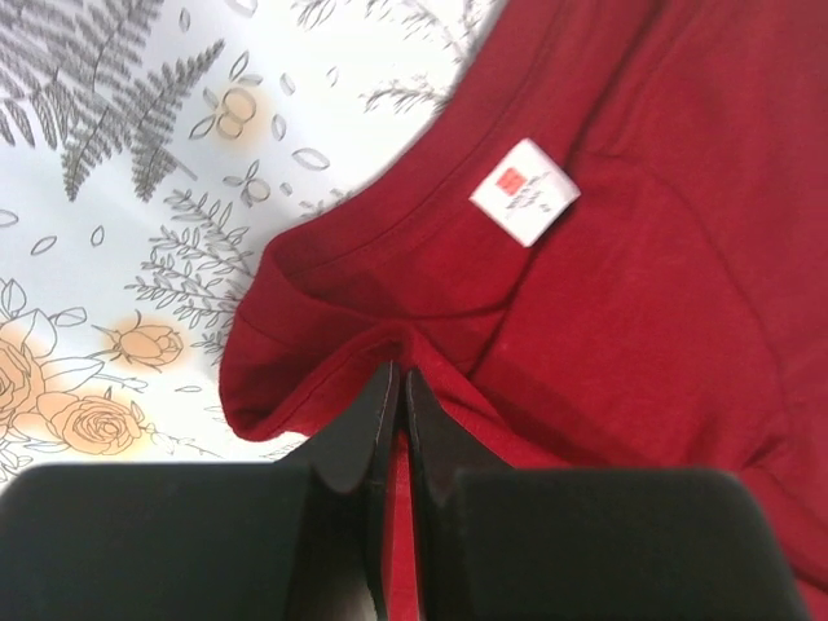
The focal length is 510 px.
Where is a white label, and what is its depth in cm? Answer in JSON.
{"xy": [527, 190], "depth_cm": 17.1}
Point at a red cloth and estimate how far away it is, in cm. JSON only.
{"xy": [656, 333], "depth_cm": 21.6}
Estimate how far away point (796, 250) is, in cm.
21.3
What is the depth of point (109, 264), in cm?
15.4
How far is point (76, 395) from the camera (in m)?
0.172
